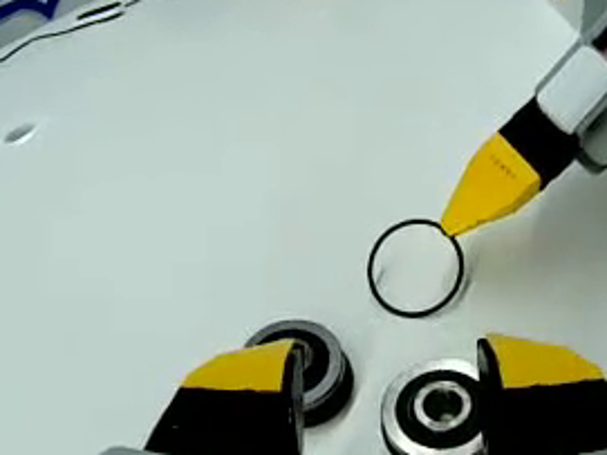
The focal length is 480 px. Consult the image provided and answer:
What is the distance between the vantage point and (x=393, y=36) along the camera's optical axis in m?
0.452

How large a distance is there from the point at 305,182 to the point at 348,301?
99mm

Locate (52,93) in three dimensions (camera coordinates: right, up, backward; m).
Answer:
(-0.327, 0.150, -0.530)

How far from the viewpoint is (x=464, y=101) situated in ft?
1.084

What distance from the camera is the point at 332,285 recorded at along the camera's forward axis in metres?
0.229

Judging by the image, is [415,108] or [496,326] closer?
[496,326]

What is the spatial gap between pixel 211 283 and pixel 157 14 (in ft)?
2.158

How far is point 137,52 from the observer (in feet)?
1.903

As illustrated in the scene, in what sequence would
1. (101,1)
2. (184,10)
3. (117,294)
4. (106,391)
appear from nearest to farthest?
(106,391)
(117,294)
(184,10)
(101,1)

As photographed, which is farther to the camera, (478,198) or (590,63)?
(478,198)

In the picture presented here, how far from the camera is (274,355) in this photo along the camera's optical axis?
108 mm

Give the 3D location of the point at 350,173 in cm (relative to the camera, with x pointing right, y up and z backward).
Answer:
(2.9, 3.3, -29.2)

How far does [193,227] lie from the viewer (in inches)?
11.10

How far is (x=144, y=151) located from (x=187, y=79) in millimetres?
134

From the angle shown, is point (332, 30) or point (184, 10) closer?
point (332, 30)

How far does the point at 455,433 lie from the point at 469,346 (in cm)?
5.3

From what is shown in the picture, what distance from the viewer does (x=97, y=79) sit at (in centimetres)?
53.0

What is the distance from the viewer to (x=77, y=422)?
191 millimetres

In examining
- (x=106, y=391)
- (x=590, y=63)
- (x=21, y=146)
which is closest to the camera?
(x=590, y=63)

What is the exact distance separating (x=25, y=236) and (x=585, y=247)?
356mm

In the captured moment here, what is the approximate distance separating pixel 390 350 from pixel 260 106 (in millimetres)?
256

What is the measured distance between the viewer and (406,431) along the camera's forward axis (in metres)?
0.147

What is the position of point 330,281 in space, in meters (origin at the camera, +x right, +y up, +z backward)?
(0.013, -0.026, -0.231)
